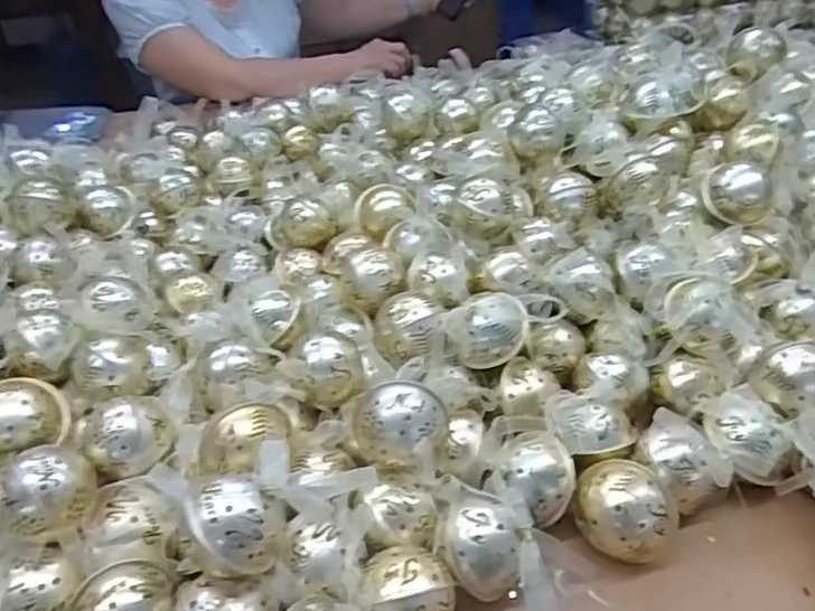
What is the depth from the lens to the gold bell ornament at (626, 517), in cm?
40.2
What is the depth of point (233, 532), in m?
0.33
